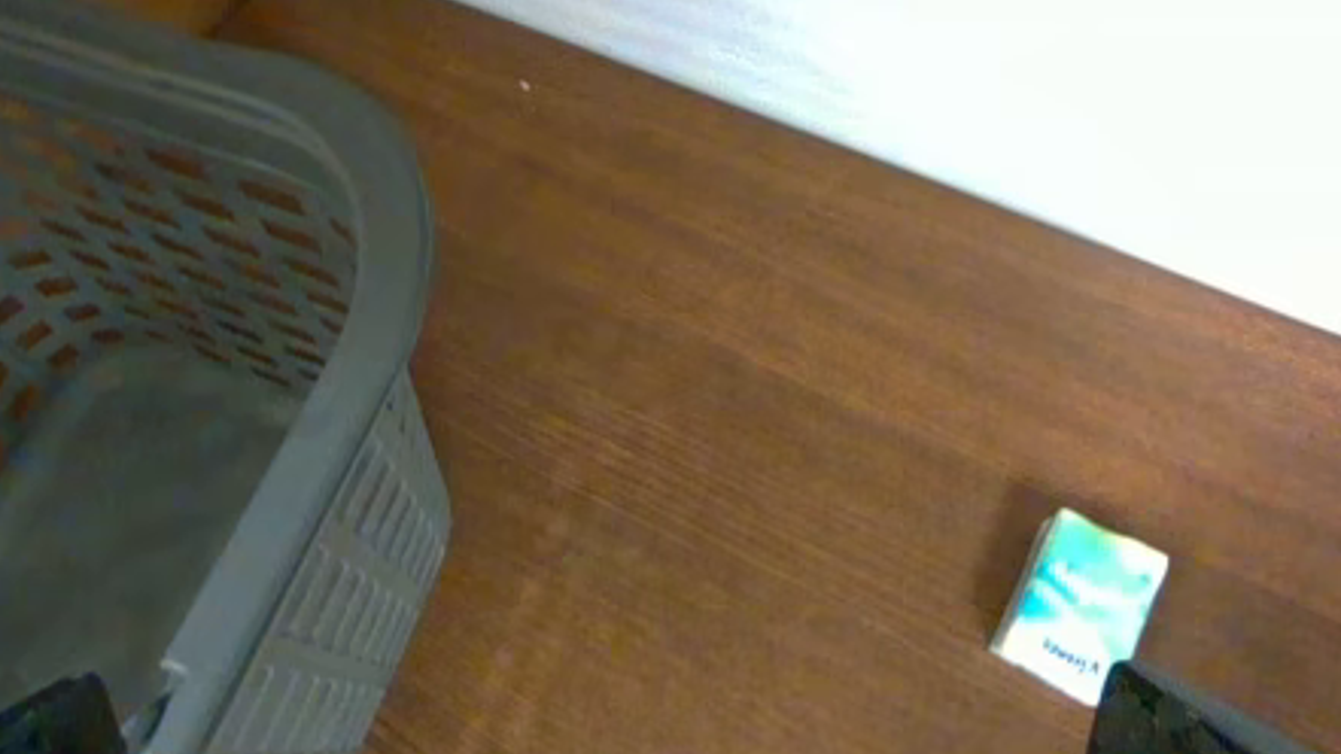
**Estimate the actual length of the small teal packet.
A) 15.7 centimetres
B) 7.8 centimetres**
B) 7.8 centimetres

